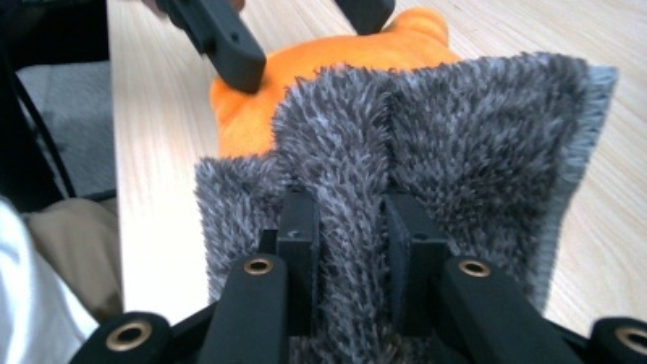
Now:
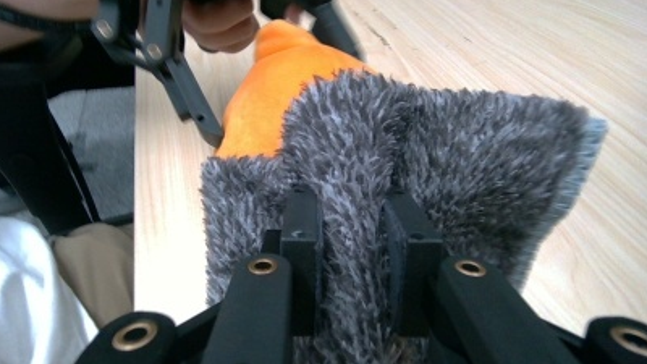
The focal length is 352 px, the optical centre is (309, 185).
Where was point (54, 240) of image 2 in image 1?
[27, 216]
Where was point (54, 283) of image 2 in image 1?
[30, 259]
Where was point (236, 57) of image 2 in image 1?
hidden
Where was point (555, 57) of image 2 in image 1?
[542, 26]
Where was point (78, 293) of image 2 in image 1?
[57, 269]
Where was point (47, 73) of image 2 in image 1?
[11, 33]
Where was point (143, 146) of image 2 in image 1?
[123, 113]
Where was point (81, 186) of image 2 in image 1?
[56, 164]
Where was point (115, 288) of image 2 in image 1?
[98, 263]
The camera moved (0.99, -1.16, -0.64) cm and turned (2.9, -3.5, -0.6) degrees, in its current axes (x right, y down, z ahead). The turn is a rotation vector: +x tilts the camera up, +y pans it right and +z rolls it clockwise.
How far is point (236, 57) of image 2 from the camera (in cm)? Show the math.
In image 1: hidden, so can't triangulate
Depth ~ 38.0 cm
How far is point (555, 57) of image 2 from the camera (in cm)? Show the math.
In image 1: (542, 26)
Lens distortion: small
Without the rotation = (542, 26) rotated by (-2.9, 3.5, 0.6) degrees = (570, 43)
Shift in x = 570 - 555 = 15 px
Pixels from centre = 570 - 309 = 261 px
Depth = (focal length * move right - pixels from centre * move ahead) / shift = (352 * 0.99 - 261 * (-0.64)) / 15 = (348.48 - (-167.04)) / 15 = 515.52 / 15 = 34.4 cm
